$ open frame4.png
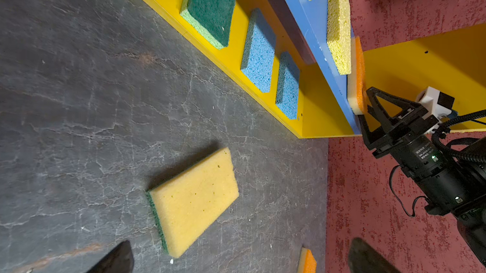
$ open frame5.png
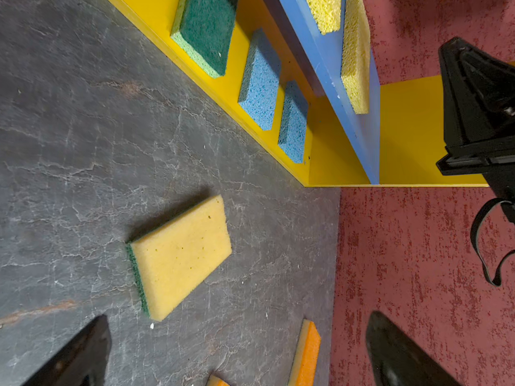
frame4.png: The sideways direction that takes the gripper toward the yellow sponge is right.
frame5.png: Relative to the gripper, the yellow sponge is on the right.
